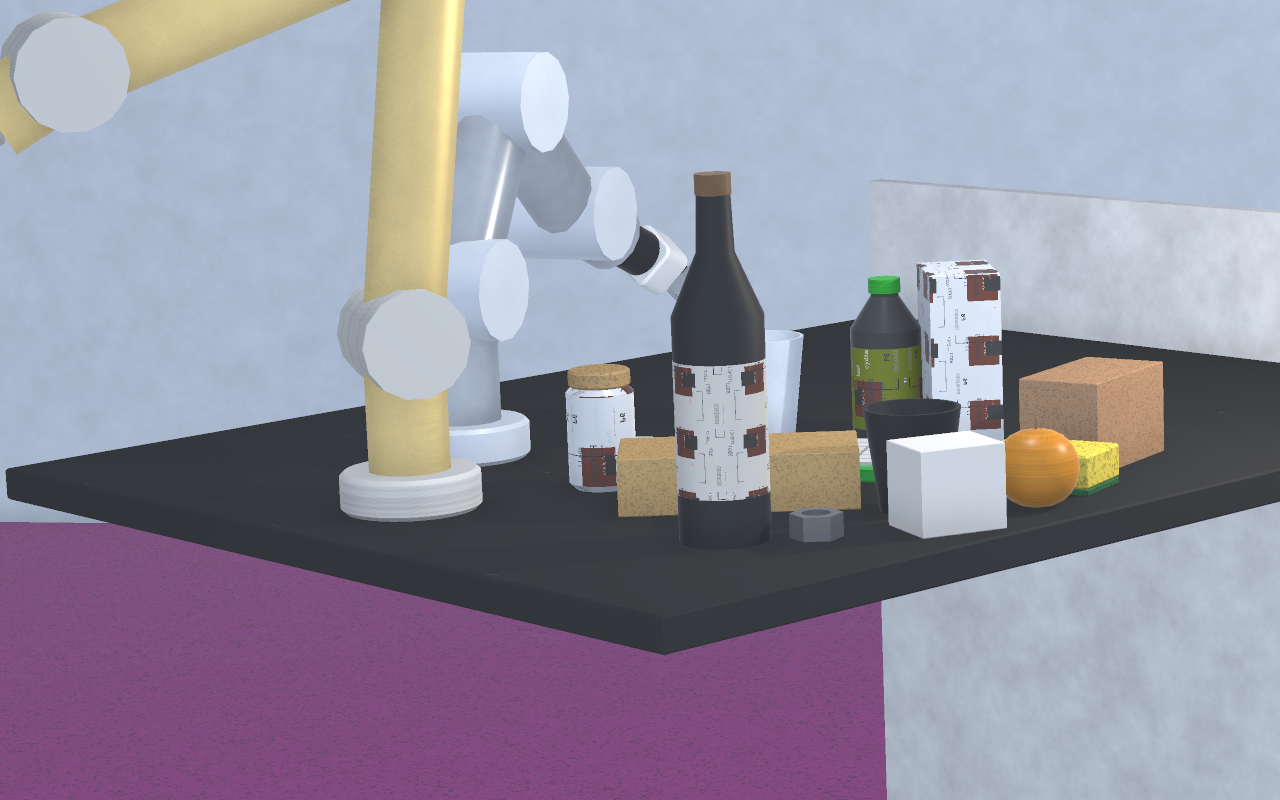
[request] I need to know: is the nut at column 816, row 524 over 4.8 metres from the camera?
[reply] no
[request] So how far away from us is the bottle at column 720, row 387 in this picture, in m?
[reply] roughly 2.81 metres
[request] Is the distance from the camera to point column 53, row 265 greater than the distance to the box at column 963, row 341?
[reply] yes
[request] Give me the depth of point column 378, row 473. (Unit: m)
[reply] roughly 3.02 metres
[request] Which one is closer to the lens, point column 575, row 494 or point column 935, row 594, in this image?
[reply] point column 575, row 494
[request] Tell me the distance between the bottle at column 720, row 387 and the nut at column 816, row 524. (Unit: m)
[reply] roughly 0.14 metres
